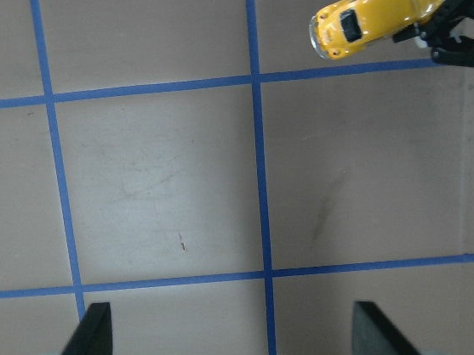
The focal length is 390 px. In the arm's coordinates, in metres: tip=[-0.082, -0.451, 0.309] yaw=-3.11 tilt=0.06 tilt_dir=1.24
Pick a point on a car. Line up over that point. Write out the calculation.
Car: at (350, 24)
Where the gripper would land: (220, 172)
Error right in the image ≈ 0.102 m
Error up in the image ≈ 0.144 m
Image right, in the arm's axes = (cos(yaw), sin(yaw)) = (cos(-3.11), sin(-3.11)) = (-1.000, -0.032)
Image up, in the arm's axes = (-sin(yaw), cos(yaw)) = (0.032, -1.000)
Move = error right · image right + error up · image up = 0.102 · (-1.000, -0.032) + 0.144 · (0.032, -1.000) = (-0.097, -0.147) m
Target = tip + move = (-0.082, -0.451) + (-0.097, -0.147) = (-0.179, -0.598) m
Distance to move = √((-0.097)² + (-0.147)²) = 0.176 m
Already lined up (within 0.02 m)? 0.176 ≥ 0.02, so no
